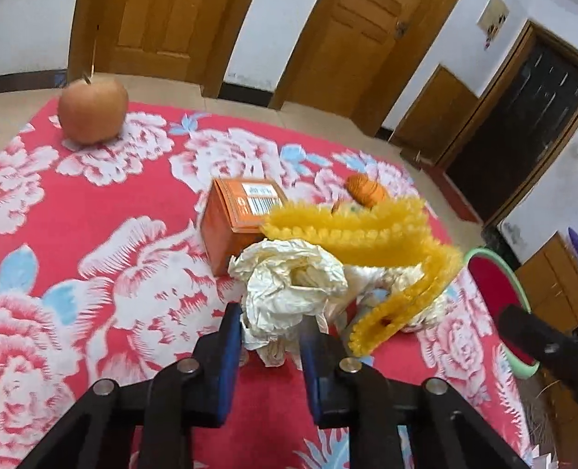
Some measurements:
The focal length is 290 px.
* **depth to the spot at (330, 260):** 10.8 cm
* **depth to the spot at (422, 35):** 158.4 cm
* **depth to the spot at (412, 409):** 6.3 cm
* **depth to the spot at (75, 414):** 4.6 cm
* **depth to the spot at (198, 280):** 17.3 cm
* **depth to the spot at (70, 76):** 110.3 cm
